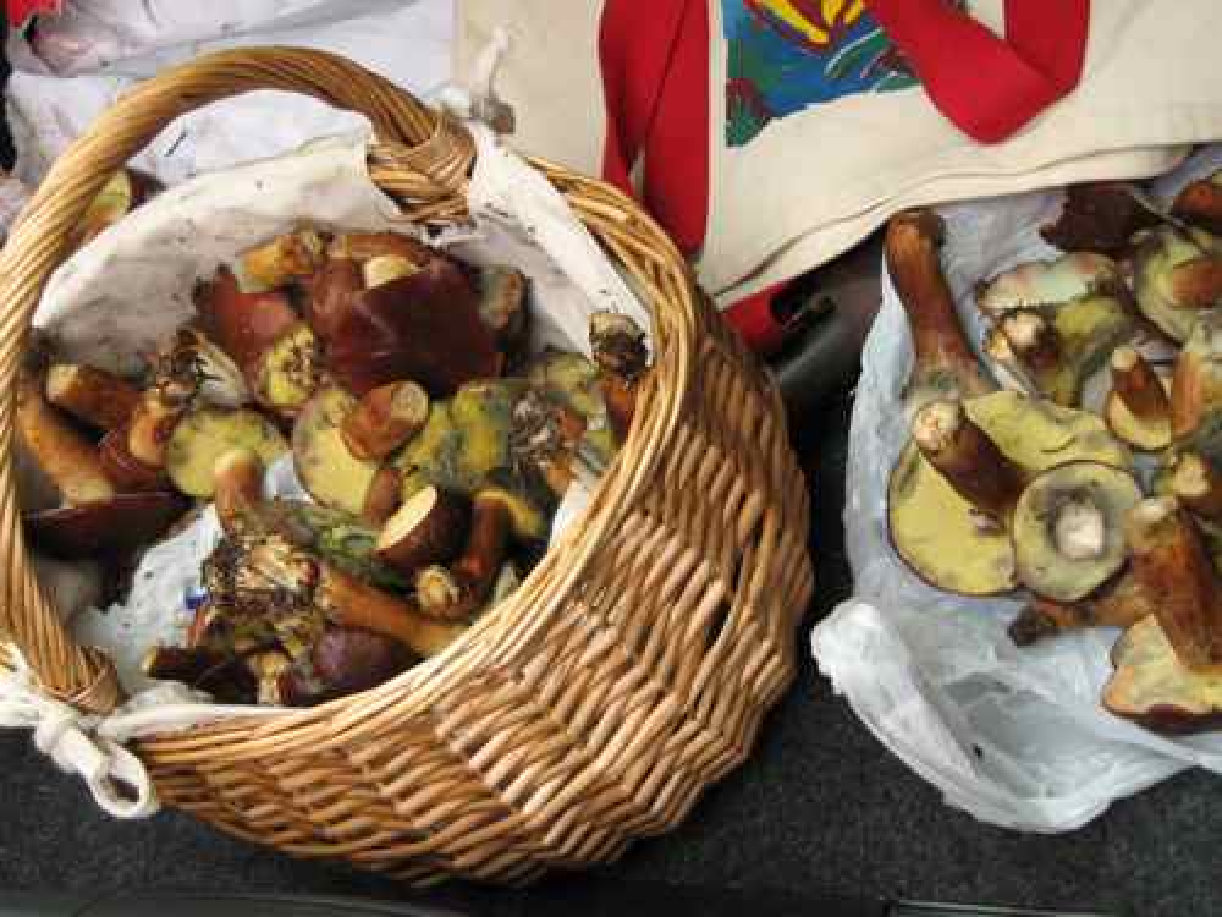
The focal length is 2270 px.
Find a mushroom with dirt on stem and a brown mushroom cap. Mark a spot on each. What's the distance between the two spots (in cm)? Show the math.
Mushroom with dirt on stem: pixel (929, 311), depth ≈ 117.7 cm
Brown mushroom cap: pixel (103, 524), depth ≈ 122.3 cm
Gap in the image plane ≈ 45.2 cm
Depth gap = 122.3 - 117.7 = 4.6 cm
Straight-line distance = √(gap in the image plane² + depth gap²) = √(45.2² + 4.6²) = 45.4 cm
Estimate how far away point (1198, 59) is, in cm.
118.7
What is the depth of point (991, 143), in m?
1.218
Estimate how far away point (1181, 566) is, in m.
1.010
